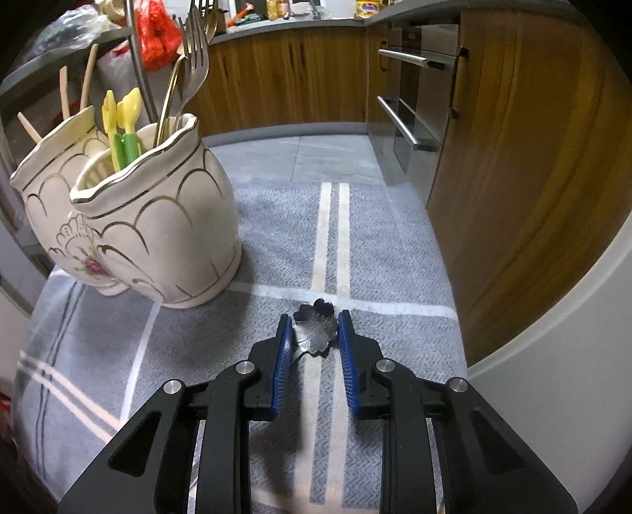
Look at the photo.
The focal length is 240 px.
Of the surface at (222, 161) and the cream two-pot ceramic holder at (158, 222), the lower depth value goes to the cream two-pot ceramic holder at (158, 222).
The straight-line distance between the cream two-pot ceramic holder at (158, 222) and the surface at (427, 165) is 60.1 centimeters.
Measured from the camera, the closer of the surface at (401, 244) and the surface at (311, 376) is the surface at (311, 376).
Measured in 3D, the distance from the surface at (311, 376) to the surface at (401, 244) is 10.5 centimeters.
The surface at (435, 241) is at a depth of 16.3 centimeters.
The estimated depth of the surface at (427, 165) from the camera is 52.9 centimeters.
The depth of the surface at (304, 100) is 123.7 centimeters.
